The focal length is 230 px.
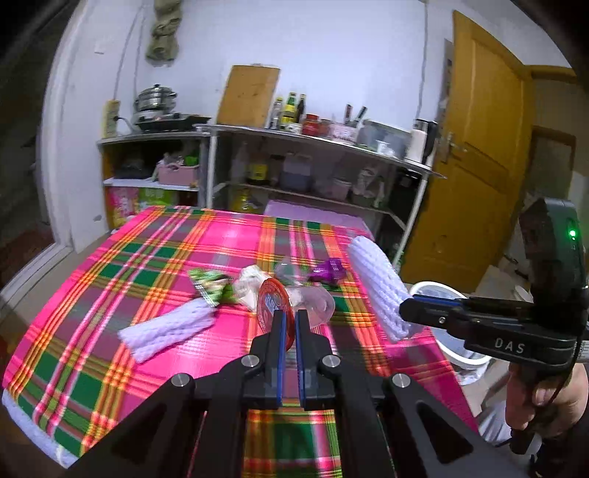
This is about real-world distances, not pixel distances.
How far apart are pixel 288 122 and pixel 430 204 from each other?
935mm

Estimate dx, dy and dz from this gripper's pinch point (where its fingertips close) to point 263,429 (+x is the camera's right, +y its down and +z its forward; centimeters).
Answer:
(-2.5, 11.6, 2.4)

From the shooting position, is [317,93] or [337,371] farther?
[317,93]

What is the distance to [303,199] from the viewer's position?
1.309 metres

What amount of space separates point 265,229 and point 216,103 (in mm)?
1202

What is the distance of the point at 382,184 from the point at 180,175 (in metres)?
1.086

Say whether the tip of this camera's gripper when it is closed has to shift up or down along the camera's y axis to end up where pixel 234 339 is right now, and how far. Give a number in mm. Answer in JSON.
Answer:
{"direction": "down", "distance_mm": 58}

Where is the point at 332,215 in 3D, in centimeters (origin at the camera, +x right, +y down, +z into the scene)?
(21.8, -22.6, 120.9)

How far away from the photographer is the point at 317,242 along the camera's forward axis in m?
0.479

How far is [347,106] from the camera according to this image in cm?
112.8

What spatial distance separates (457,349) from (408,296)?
1.360ft

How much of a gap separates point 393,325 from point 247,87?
4.715 ft

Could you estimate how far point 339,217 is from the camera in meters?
1.214

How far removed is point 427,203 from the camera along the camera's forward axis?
107.9 centimetres

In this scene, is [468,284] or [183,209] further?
[468,284]

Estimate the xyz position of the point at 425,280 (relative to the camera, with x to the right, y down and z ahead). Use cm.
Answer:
(88.7, 15.5, 131.7)

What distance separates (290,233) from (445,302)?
380 millimetres

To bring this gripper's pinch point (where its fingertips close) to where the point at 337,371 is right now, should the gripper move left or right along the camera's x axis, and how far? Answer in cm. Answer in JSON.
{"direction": "right", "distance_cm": 1.7}

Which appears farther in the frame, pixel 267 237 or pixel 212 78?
pixel 212 78

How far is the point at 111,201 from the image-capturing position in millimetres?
1023

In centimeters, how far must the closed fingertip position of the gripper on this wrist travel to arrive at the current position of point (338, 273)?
22.3

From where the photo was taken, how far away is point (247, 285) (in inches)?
11.19

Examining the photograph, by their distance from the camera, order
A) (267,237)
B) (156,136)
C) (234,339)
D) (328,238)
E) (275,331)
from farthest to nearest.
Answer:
(156,136) → (328,238) → (267,237) → (234,339) → (275,331)

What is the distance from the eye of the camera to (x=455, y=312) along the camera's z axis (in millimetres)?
118

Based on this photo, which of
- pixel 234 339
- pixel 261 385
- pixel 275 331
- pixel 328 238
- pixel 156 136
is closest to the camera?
pixel 261 385

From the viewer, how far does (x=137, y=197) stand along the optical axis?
1.046m

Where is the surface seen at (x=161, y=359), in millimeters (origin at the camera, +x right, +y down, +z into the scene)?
(-136, 107, 191)
